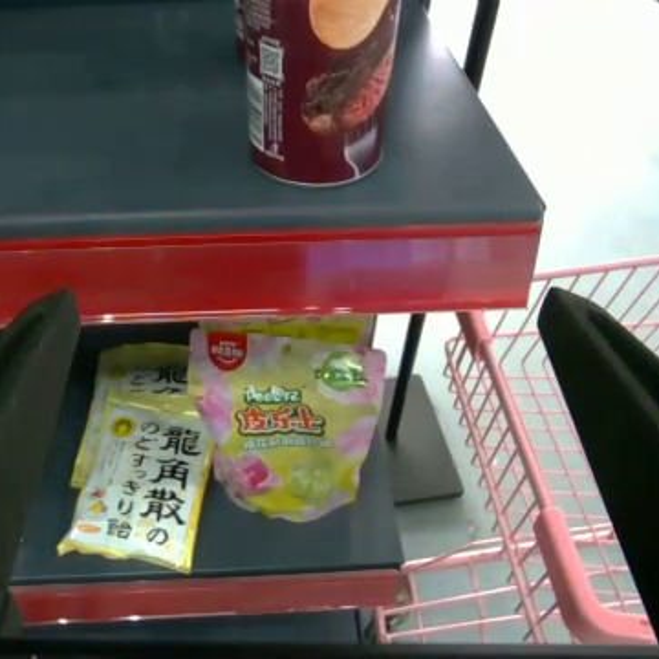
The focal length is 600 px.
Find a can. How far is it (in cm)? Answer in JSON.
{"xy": [321, 43], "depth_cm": 23.8}
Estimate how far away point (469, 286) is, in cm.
29.1
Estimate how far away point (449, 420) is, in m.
1.352
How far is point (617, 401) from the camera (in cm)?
9.4
